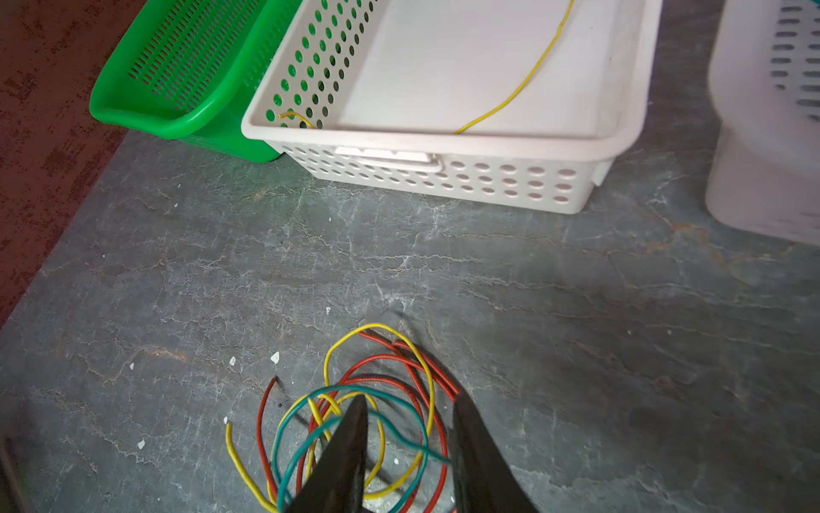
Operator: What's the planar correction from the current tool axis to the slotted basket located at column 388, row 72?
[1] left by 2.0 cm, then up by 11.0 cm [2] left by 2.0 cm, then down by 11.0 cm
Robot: 1
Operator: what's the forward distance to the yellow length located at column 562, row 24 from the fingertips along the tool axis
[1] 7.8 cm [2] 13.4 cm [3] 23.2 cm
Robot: 3
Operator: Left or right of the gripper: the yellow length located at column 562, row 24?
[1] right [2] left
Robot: 1
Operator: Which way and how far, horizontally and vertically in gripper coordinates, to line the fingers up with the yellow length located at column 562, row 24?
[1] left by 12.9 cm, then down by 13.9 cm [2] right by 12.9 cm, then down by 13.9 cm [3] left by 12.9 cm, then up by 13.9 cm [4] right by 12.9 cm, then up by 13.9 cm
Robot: 4
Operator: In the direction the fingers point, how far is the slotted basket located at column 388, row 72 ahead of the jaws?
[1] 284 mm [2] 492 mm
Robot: 1
